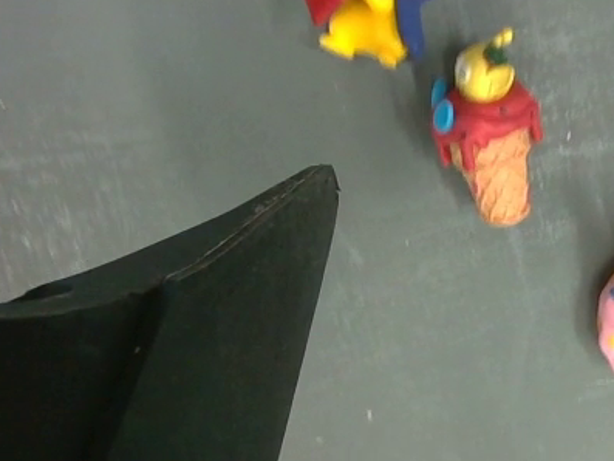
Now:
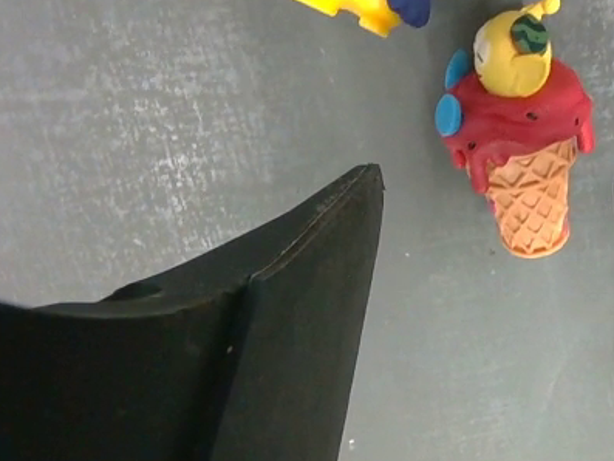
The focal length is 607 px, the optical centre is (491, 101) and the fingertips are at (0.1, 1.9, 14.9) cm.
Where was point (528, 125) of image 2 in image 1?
[500, 119]
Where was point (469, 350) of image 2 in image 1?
[460, 319]
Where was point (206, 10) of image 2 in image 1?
[247, 62]
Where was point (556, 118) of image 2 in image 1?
[518, 112]
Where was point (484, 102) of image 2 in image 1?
[468, 106]
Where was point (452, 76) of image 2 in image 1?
[436, 95]
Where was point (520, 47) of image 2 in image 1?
[491, 64]
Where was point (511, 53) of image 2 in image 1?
[485, 68]
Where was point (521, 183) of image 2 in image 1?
[497, 163]
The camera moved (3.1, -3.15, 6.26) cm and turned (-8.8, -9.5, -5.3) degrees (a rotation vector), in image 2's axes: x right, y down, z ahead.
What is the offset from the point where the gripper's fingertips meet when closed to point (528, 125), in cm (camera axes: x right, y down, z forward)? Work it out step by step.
Match in image 1: (500, 119)
Lens distortion: small
Without the rotation = (500, 119) rotated by (8.8, 9.5, 5.3) degrees = (605, 30)
Disparity in y = 30 - 125 = -95 px
Pixels from centre = 30 - 101 = -71 px
Depth = (focal length * move down - pixels from centre * move ahead) / disparity = (607 * (-3.15) - (-71) * 6.26) / (-95) = (-1912.05 - (-444.46)) / (-95) = -1467.59 / (-95) = 15.4 cm
Right of the camera = (x - centre x) * depth / focal length = (528 - 491) * 15.4 / 607 = 0.9 cm
Down from the camera = (y - centre y) * depth / focal length = (125 - 101) * 15.4 / 607 = 0.6 cm
Offset = (right, down, depth) - fingertips = (0.9, 0.6, 15.4) - (0.1, 1.9, 14.9) = (0.8, -1.3, 0.5) cm
Is that point where the fingertips would close? maybe
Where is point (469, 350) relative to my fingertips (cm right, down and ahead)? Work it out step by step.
Match in image 1: (460, 319)
Lens distortion: small
Without the rotation = (460, 319) rotated by (8.8, 9.5, 5.3) degrees = (545, 220)
Disparity in y = 220 - 350 = -130 px
Pixels from centre = 220 - 101 = 119 px
Depth = (focal length * move down - pixels from centre * move ahead) / disparity = (607 * (-3.15) - 119 * 6.26) / (-130) = (-1912.05 - 744.94) / (-130) = -2656.99 / (-130) = 20.4 cm
Right of the camera = (x - centre x) * depth / focal length = (469 - 491) * 20.4 / 607 = -0.7 cm
Down from the camera = (y - centre y) * depth / focal length = (350 - 101) * 20.4 / 607 = 8.4 cm
Offset = (right, down, depth) - fingertips = (-0.7, 8.4, 20.4) - (0.1, 1.9, 14.9) = (-0.8, 6.5, 5.5) cm
Is that point where the fingertips would close? no
